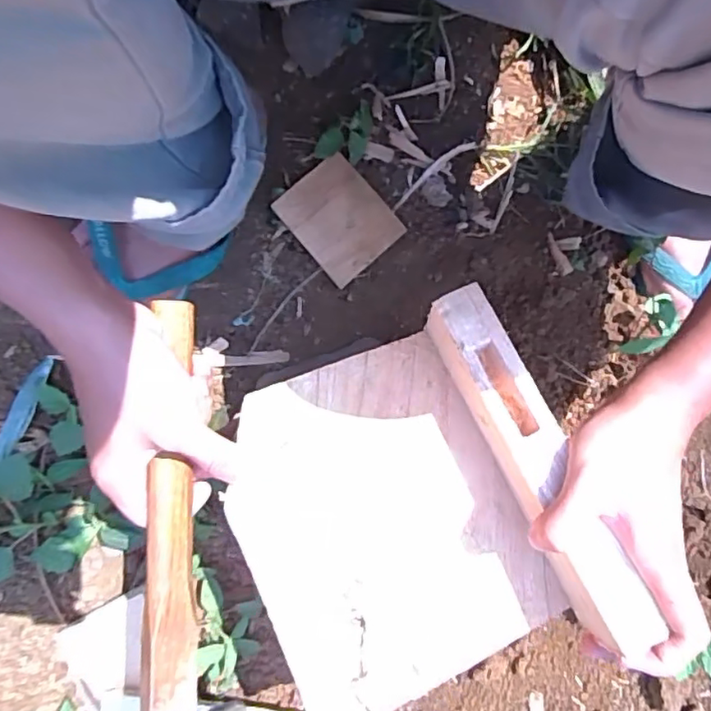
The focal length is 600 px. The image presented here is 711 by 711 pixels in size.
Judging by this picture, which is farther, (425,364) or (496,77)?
(496,77)

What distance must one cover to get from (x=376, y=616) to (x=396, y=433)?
113 mm

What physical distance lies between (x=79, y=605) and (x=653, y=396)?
46.3 cm

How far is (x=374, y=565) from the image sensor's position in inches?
15.03

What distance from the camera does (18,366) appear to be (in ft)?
1.701

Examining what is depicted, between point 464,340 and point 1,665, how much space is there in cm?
43.5

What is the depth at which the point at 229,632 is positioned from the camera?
49.9cm

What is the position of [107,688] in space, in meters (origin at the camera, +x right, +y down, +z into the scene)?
(-0.187, 0.254, 0.486)

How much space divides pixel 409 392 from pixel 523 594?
0.480 feet

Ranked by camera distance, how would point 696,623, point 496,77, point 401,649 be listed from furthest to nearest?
point 496,77 > point 401,649 > point 696,623

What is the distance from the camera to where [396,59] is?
21.67 inches

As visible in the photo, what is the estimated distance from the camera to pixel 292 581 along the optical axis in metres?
0.379

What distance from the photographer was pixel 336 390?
1.324ft

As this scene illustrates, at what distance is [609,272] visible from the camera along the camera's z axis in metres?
0.529

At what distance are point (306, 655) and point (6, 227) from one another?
0.290 metres

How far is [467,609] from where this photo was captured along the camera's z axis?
1.218ft

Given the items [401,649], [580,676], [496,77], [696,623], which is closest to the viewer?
[696,623]

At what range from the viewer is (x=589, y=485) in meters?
0.308

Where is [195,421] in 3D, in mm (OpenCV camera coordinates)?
(-93, 39, 371)

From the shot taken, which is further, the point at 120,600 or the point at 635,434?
the point at 120,600

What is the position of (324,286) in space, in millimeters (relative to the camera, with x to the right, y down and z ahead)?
(-25, -62, 543)

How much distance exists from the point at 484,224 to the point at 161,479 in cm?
34.0

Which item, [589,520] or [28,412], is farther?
[28,412]
